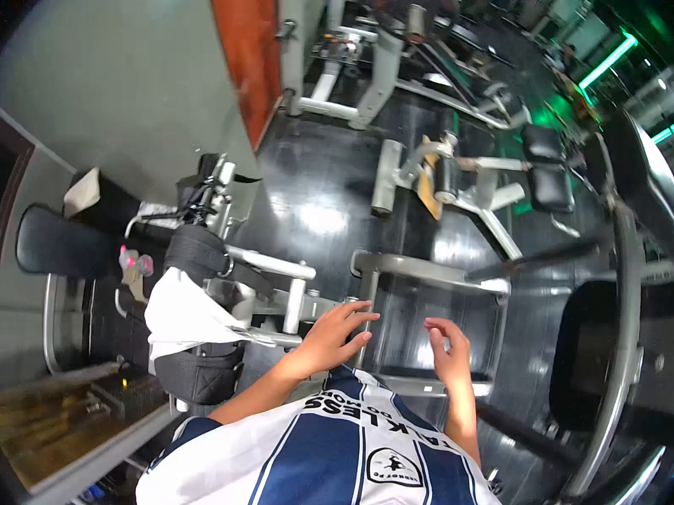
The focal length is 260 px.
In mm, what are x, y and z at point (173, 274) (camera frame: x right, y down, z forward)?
(-287, 36, 387)

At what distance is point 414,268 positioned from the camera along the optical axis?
1.366m

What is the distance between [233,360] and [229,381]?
51 millimetres

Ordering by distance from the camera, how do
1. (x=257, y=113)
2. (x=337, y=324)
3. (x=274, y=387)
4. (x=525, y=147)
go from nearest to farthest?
(x=274, y=387)
(x=337, y=324)
(x=525, y=147)
(x=257, y=113)

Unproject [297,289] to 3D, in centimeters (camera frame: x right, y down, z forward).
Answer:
(-10.2, 9.4, 65.1)

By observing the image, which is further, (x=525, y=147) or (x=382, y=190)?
(x=382, y=190)

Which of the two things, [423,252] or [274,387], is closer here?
[274,387]

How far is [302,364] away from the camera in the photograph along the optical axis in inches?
14.70

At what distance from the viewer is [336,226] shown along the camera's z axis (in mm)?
1457

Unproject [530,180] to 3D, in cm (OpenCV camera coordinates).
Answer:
(93.3, -36.3, 95.6)

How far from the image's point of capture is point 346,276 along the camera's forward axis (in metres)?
1.426

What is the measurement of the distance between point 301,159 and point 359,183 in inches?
15.45

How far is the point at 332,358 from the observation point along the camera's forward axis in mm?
389

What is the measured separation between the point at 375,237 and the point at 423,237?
1.015 feet

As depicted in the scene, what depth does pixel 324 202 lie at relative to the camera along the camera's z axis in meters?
1.511

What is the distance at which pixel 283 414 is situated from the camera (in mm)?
268

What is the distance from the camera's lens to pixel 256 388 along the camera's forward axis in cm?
35.9

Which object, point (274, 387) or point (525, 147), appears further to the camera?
point (525, 147)

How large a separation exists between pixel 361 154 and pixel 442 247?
2.483ft

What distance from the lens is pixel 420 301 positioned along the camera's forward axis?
4.673 feet

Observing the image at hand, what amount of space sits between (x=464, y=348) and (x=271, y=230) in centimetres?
125.1

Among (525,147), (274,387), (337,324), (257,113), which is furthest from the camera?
(257,113)

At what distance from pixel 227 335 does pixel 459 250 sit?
1.512m
